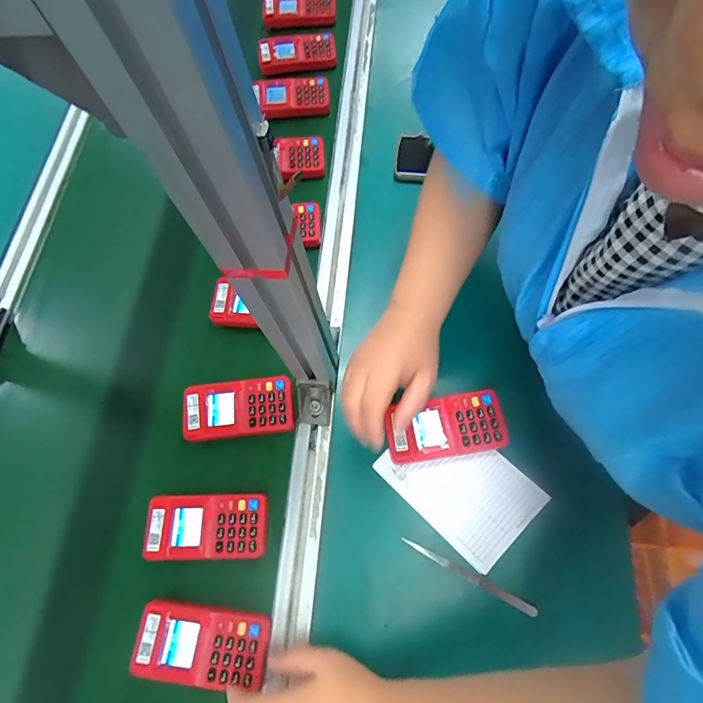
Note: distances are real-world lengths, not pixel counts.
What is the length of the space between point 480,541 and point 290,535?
194 mm

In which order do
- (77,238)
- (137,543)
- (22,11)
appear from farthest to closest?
(77,238) > (137,543) > (22,11)

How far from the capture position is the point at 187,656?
40.0 centimetres

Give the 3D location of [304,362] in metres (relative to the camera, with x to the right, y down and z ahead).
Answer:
(-0.051, 0.012, 0.464)

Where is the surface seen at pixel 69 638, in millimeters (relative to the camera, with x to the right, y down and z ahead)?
(-288, 292, 439)

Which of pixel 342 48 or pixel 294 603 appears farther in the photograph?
pixel 342 48

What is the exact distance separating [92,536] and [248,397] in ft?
0.765

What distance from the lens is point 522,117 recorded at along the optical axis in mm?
271

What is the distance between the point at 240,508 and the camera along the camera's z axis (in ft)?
1.466

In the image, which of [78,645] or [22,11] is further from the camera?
[78,645]

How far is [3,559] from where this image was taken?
1.685 ft

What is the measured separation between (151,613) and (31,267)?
0.457 m

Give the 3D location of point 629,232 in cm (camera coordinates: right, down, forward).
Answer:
(13.0, -5.6, 20.1)

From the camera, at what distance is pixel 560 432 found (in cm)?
61.8

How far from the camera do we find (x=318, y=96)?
24.68 inches

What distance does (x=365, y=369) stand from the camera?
1.188ft

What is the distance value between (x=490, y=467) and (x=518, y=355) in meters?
0.242

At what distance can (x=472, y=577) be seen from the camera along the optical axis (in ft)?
1.340

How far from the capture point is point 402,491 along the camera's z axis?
0.448 meters

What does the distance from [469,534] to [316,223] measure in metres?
0.417

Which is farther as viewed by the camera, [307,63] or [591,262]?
[307,63]

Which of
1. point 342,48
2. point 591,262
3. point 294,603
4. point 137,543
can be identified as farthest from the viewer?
point 342,48

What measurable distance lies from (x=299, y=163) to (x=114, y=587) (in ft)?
1.843
